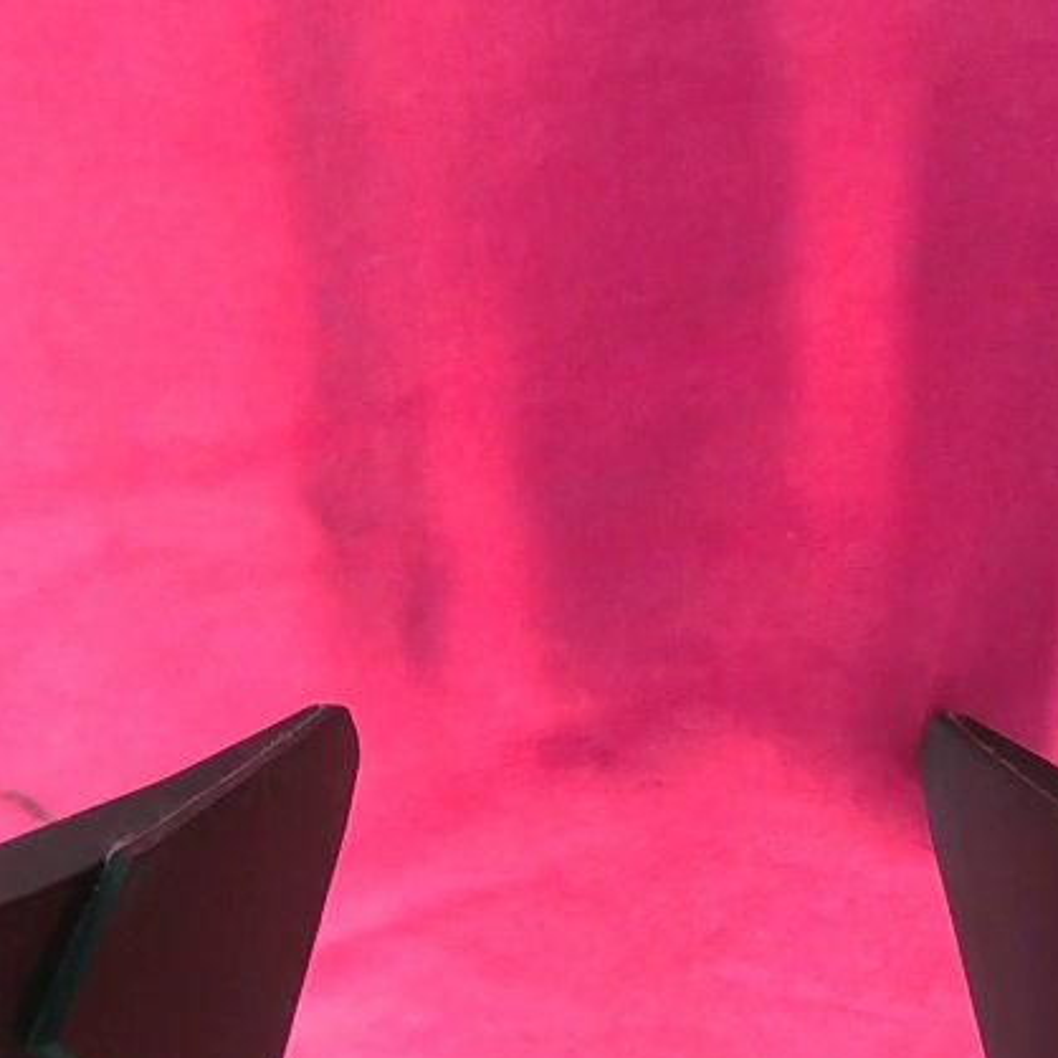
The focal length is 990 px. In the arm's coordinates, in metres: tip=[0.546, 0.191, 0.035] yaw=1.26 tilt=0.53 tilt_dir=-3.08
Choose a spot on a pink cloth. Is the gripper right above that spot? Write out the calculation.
Pink cloth: at (654, 403)
Going straight down, the gripper lands at: (646, 693)
Error right in the image ≈ 0.001 m
Error up in the image ≈ 0.046 m
Image right, in the arm's axes = (cos(yaw), sin(yaw)) = (cos(1.26), sin(1.26)) = (0.306, 0.952)
Image up, in the arm's axes = (-sin(yaw), cos(yaw)) = (-0.952, 0.306)
Move = error right × image right + error up × image up = 0.001 × (0.306, 0.952) + 0.046 × (-0.952, 0.306) = (-0.043, 0.015) m
Goal = tip + move = (0.546, 0.191) + (-0.043, 0.015) = (0.503, 0.206) m
Distance to move = √((-0.043)² + 0.015²) = 0.046 m
Lined up (within 0.02 m)? 0.046 ≥ 0.02, so no
